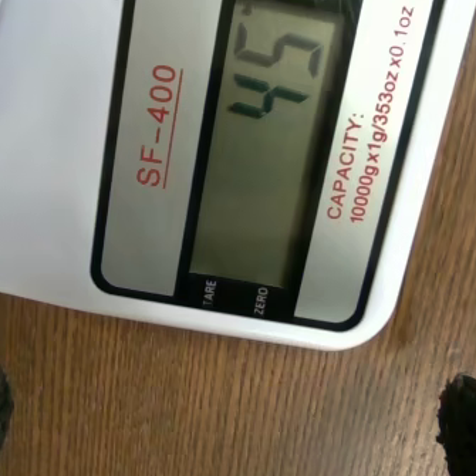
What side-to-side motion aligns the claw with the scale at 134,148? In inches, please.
Approximately 0.7 in to the left.
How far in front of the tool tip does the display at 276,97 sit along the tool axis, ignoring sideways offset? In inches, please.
0.7 in from the fingertips.
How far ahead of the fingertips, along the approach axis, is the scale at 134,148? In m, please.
Approx. 0.015 m.
